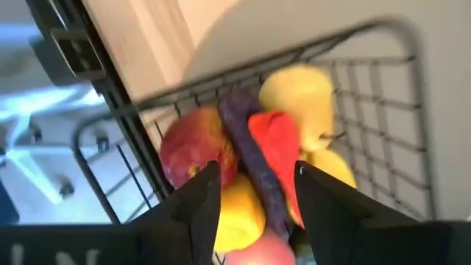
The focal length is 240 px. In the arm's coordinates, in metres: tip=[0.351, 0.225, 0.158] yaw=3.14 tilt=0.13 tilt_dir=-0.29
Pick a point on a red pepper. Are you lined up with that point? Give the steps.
Red pepper: at (276, 143)
Spot straight below the gripper: (260, 126)
Offset right in the image: about 0.012 m
Offset up in the image: about -0.012 m
Image right, in the arm's axes = (cos(yaw), sin(yaw)) = (cos(3.14), sin(3.14)) = (-1.000, 0.002)
Image up, in the arm's axes = (-sin(yaw), cos(yaw)) = (-0.002, -1.000)
Move = offset right * image right + offset up * image up = 0.012 * (-1.000, 0.002) + (-0.012) * (-0.002, -1.000) = (-0.012, 0.012) m
Goal = tip + move = (0.351, 0.225) + (-0.012, 0.012) = (0.339, 0.237) m
Length of the move = sqrt((-0.012)^2 + 0.012^2) = 0.017 m
Lined up (within 0.02 m)? 0.017 < 0.02, so yes
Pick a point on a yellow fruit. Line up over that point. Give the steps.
Yellow fruit: at (302, 93)
Spot straight below the gripper: (260, 126)
Offset right in the image: about 0.033 m
Offset up in the image: about 0.021 m
Image right, in the arm's axes = (cos(yaw), sin(yaw)) = (cos(3.14), sin(3.14)) = (-1.000, 0.002)
Image up, in the arm's axes = (-sin(yaw), cos(yaw)) = (-0.002, -1.000)
Move = offset right * image right + offset up * image up = 0.033 * (-1.000, 0.002) + 0.021 * (-0.002, -1.000) = (-0.033, -0.021) m
Goal = tip + move = (0.351, 0.225) + (-0.033, -0.021) = (0.318, 0.204) m
Length of the move = sqrt((-0.033)^2 + (-0.021)^2) = 0.039 m
Lined up before moving (within 0.02 m)? 0.039 >= 0.02, so no
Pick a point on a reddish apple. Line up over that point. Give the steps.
Reddish apple: at (196, 143)
Spot straight below the gripper: (260, 126)
Offset right in the image: about -0.052 m
Offset up in the image: about -0.018 m
Image right, in the arm's axes = (cos(yaw), sin(yaw)) = (cos(3.14), sin(3.14)) = (-1.000, 0.002)
Image up, in the arm's axes = (-sin(yaw), cos(yaw)) = (-0.002, -1.000)
Move = offset right * image right + offset up * image up = -0.052 * (-1.000, 0.002) + (-0.018) * (-0.002, -1.000) = (0.052, 0.018) m
Goal = tip + move = (0.351, 0.225) + (0.052, 0.018) = (0.403, 0.243) m
Length of the move = sqrt(0.052^2 + 0.018^2) = 0.055 m
Lined up before moving (within 0.02 m)? 0.055 >= 0.02, so no
